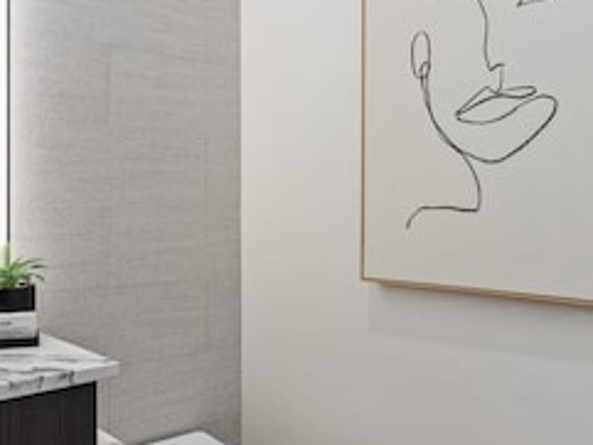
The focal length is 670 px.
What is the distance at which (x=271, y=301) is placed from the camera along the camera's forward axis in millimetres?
2029

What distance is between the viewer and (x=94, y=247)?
173 centimetres

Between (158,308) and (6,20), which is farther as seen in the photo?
(158,308)

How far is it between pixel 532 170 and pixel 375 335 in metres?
0.58

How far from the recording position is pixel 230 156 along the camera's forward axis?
2.07 meters

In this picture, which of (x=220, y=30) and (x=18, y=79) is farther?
(x=220, y=30)

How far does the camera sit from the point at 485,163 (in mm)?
1493

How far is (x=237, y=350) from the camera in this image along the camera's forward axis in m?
2.10

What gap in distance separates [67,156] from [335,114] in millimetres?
720

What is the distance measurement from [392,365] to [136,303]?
702 millimetres

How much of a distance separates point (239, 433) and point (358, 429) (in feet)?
1.59

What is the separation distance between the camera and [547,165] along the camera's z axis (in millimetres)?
1397

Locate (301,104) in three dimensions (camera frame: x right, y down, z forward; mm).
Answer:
(1, -335, 1932)

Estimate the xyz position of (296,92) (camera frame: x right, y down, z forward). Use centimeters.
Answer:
(-1, -37, 195)

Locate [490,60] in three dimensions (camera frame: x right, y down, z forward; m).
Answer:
(0.40, -0.34, 1.48)

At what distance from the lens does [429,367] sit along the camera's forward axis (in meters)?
1.64

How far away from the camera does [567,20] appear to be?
136cm

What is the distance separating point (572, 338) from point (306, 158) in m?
0.84

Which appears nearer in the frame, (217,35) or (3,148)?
(3,148)

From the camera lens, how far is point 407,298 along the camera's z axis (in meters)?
1.68

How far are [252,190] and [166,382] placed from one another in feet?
2.08
